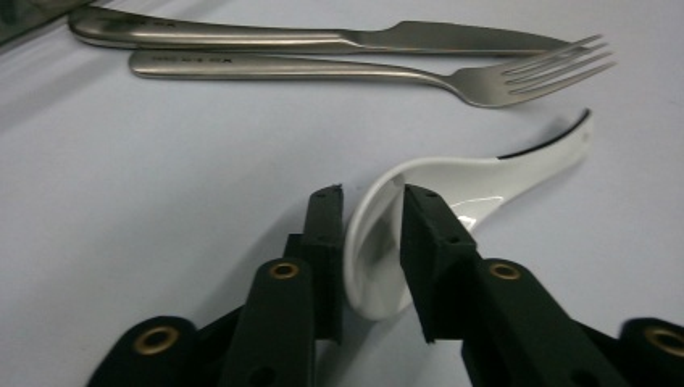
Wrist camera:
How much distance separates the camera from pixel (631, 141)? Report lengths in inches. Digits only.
6.3
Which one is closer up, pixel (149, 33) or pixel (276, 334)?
pixel (276, 334)
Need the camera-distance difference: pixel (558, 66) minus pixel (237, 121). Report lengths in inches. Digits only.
1.8
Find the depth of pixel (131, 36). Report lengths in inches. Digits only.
5.3
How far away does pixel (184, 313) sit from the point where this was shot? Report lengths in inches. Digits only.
3.9
